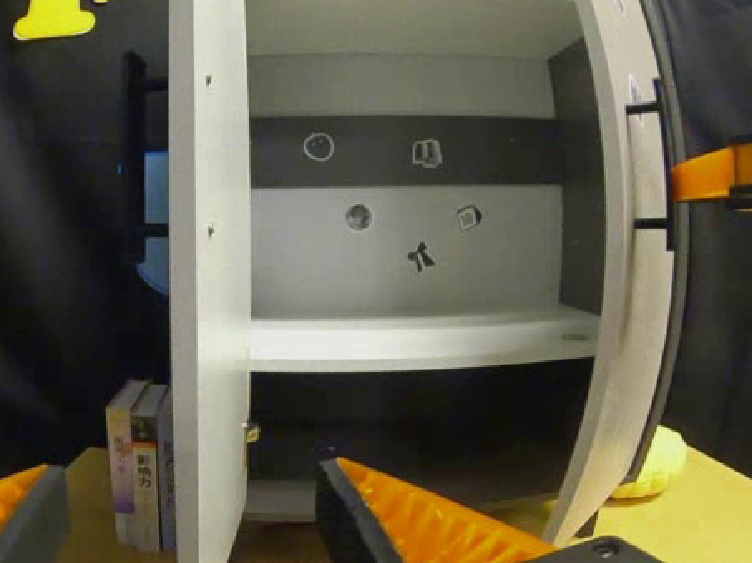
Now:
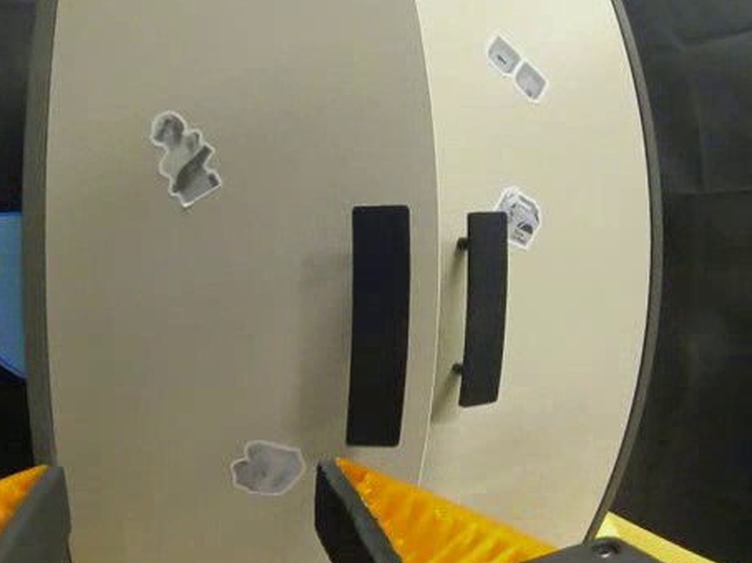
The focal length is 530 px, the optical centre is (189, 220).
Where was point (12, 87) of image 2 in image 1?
[156, 50]
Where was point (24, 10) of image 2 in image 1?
out of view
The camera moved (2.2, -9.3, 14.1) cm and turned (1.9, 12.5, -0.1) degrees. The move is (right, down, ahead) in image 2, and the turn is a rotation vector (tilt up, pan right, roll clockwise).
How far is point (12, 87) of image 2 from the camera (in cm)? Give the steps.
Match in image 1: (156, 50)
Lens distortion: too large to triangulate
Estimated depth: about 88.6 cm
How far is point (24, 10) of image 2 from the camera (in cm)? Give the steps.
Match in image 1: out of view, so can't triangulate
Estimated depth: about 91.1 cm
